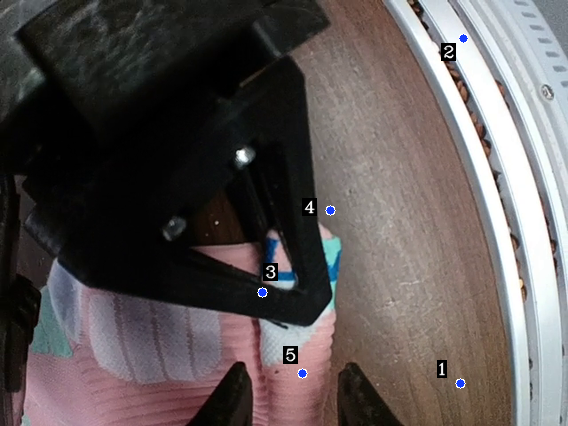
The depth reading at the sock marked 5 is 10 centimetres.
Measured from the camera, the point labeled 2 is 13 centimetres away.
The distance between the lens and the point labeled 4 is 12 centimetres.
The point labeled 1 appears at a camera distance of 12 centimetres.
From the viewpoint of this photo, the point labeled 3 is 8 centimetres away.
